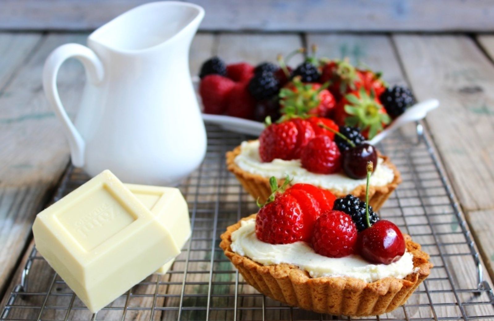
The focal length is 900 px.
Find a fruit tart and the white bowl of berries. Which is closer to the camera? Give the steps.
Fruit tart: pixel (325, 254), depth ≈ 43.3 cm
White bowl of berries: pixel (305, 95), depth ≈ 57.8 cm
Depths: 43.3 < 57.8
Closer: fruit tart
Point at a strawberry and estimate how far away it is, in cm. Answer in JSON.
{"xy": [362, 112], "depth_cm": 56.8}
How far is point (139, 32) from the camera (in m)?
0.53
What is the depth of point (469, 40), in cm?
79.9
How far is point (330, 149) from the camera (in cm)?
49.9
